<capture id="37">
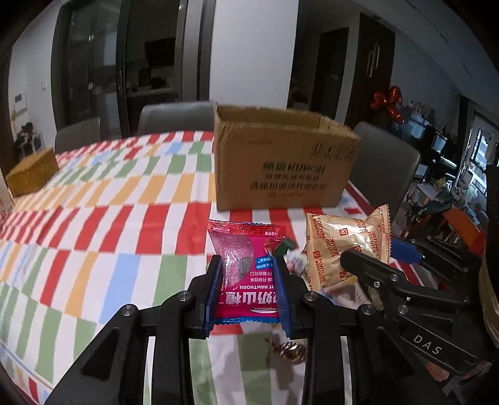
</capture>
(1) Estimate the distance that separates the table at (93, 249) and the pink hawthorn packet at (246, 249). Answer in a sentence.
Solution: That's roughly 26.2 centimetres.
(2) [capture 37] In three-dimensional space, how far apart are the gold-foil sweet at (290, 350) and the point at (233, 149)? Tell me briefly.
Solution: 24.7 centimetres
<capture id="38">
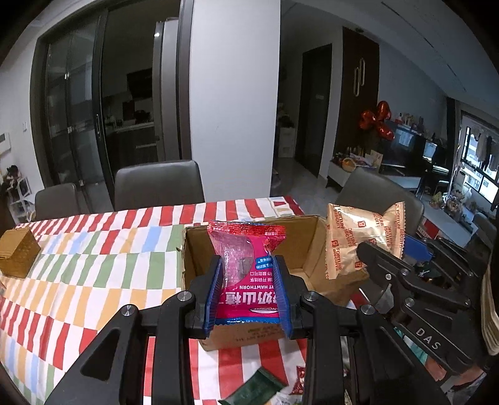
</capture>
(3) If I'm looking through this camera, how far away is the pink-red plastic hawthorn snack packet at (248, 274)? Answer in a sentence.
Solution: That's 10.4 centimetres.
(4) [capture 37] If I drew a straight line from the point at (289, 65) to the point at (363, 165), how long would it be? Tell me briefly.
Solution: About 96.3 centimetres apart.
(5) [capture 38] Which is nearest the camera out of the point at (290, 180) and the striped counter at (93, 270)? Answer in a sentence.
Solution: It looks like the striped counter at (93, 270) is nearer.
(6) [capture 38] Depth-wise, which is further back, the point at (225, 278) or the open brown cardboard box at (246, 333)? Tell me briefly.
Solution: Probably the open brown cardboard box at (246, 333).
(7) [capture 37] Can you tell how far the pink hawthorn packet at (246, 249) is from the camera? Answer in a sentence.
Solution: It's 11.4 centimetres away.
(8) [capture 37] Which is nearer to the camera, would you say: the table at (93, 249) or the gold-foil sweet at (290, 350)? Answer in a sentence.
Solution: It's the gold-foil sweet.
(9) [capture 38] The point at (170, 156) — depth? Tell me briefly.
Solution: Somewhere near 137.3 centimetres.
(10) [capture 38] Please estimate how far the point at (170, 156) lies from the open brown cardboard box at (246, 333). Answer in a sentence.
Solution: They're about 143.5 centimetres apart.
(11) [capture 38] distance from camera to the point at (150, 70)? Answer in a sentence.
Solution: The camera is 221.3 centimetres from the point at (150, 70).
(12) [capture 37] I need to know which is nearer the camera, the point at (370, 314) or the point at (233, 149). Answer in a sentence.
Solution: The point at (370, 314) is closest.
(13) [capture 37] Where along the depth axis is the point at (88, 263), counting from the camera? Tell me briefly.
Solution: Approximately 20.2 centimetres.
